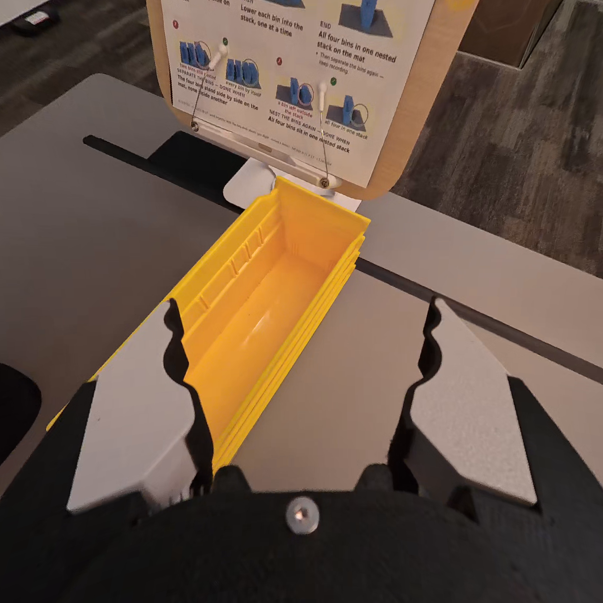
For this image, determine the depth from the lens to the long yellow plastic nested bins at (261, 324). ~0.332 metres
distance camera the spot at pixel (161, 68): ~0.382 metres
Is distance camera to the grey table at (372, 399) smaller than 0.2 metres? no
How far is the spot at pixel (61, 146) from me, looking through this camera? ~0.568 metres
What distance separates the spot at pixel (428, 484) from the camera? ~0.065 metres
